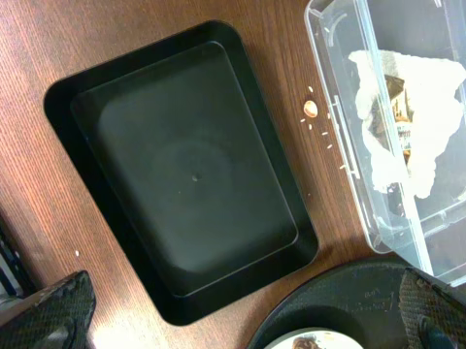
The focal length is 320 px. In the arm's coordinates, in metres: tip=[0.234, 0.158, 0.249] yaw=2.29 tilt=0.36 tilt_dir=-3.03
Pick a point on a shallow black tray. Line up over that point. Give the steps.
Shallow black tray: pixel (158, 116)
Spot straight below the gripper: (197, 168)
Offset right in the picture ≈ -0.040 m
Offset up in the picture ≈ 0.055 m
Picture right, in the arm's axes = (cos(yaw), sin(yaw)) = (cos(2.29), sin(2.29)) = (-0.659, 0.752)
Picture up, in the arm's axes = (-sin(yaw), cos(yaw)) = (-0.752, -0.659)
Move = offset right × picture right + offset up × picture up = -0.040 × (-0.659, 0.752) + 0.055 × (-0.752, -0.659) = (-0.015, -0.066) m
New position = tip + move = (0.234, 0.158) + (-0.015, -0.066) = (0.219, 0.092) m
Distance to move = √((-0.015)² + (-0.066)²) = 0.068 m
Lined up before the move (within 0.02 m)? 0.068 ≥ 0.02, so no
